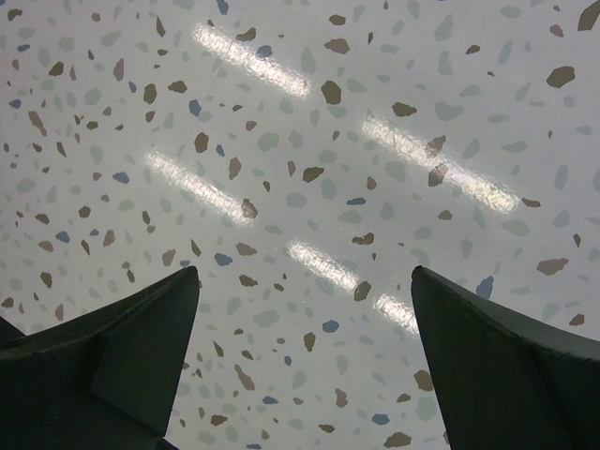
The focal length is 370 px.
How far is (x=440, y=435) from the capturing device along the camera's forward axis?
33.4 cm

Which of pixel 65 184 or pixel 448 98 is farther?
pixel 65 184

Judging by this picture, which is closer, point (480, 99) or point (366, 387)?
point (480, 99)

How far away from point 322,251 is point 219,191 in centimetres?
11.3

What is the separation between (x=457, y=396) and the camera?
0.347 feet

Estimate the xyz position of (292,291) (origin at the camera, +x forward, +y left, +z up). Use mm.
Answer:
(347, 14, -57)

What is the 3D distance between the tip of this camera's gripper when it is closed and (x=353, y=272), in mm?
188

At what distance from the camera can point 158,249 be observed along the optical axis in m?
0.374

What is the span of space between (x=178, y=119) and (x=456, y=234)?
0.273m

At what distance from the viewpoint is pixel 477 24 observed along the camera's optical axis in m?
0.281

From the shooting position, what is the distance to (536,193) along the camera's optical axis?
28.9 cm

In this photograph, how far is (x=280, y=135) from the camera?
32.9 cm

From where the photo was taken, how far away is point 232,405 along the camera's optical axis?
380mm

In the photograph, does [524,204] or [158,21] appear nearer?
[524,204]

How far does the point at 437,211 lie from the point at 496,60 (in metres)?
0.124

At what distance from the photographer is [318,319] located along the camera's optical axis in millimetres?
345

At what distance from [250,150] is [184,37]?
0.399 ft

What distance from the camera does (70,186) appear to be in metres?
0.388

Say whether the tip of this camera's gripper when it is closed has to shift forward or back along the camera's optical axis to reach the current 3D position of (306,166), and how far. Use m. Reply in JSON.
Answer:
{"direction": "forward", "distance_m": 0.178}

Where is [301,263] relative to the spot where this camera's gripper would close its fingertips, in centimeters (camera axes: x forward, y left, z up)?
(19.2, 0.4, -1.3)

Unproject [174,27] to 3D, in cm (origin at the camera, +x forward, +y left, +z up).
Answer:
(33.7, 12.2, 18.7)

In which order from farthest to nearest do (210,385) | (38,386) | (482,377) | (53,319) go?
(53,319), (210,385), (482,377), (38,386)

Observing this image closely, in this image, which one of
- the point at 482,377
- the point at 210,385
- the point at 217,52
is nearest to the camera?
the point at 482,377

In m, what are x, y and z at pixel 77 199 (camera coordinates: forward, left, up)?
(0.388, 0.245, 0.034)

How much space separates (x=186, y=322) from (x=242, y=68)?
26.4cm

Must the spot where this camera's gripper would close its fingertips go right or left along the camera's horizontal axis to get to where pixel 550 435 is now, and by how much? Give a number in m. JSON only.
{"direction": "right", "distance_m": 0.046}

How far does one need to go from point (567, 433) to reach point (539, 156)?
276 millimetres
